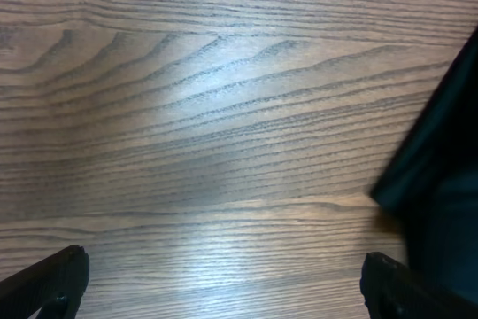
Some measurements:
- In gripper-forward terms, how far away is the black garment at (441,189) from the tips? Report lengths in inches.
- Roughly 5.7 inches ahead of the tips.
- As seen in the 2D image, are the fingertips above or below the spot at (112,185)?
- The fingertips appear below the spot at (112,185) in the 2D image.
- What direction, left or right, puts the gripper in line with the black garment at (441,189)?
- Right for the black garment at (441,189).
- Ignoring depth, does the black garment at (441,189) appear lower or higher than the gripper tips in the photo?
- In the photo, the black garment at (441,189) appears higher than the gripper tips.
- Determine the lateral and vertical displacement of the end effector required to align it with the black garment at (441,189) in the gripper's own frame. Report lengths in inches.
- It's 7.5 inches to the right and 2.4 inches down in the gripper's frame.
